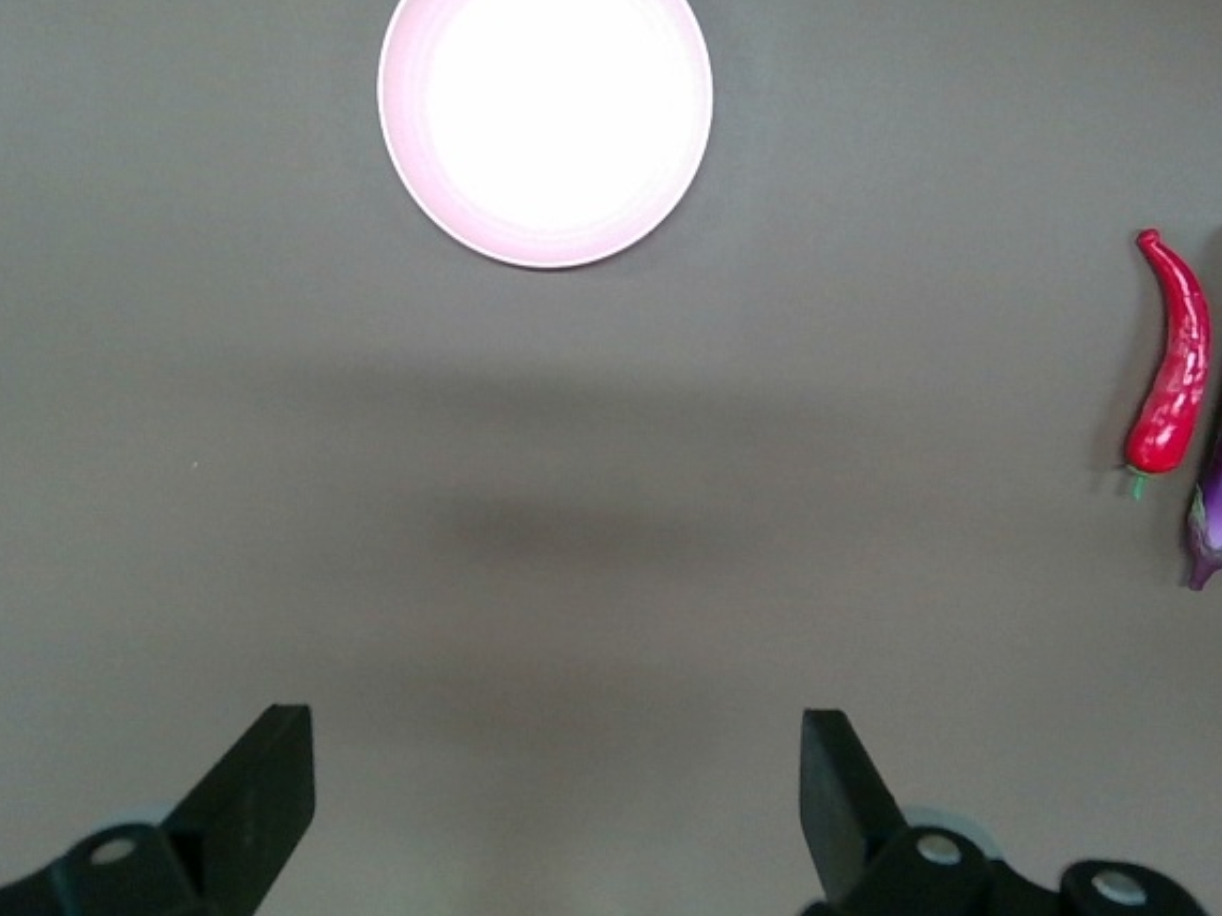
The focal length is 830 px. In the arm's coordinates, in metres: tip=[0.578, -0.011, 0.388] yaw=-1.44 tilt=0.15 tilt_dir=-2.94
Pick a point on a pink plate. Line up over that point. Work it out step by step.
Pink plate: at (546, 65)
Spot straight below the gripper: (589, 363)
Offset right in the picture ≈ -0.021 m
Offset up in the picture ≈ 0.184 m
Picture right, in the arm's axes = (cos(yaw), sin(yaw)) = (cos(-1.44), sin(-1.44)) = (0.130, -0.991)
Picture up, in the arm's axes = (-sin(yaw), cos(yaw)) = (0.991, 0.130)
Move = offset right × picture right + offset up × picture up = -0.021 × (0.130, -0.991) + 0.184 × (0.991, 0.130) = (0.180, 0.045) m
Target = tip + move = (0.578, -0.011) + (0.180, 0.045) = (0.758, 0.034) m
Distance to move = √(0.180² + 0.045²) = 0.186 m
Lined up before the move (within 0.02 m)? 0.186 ≥ 0.02, so no
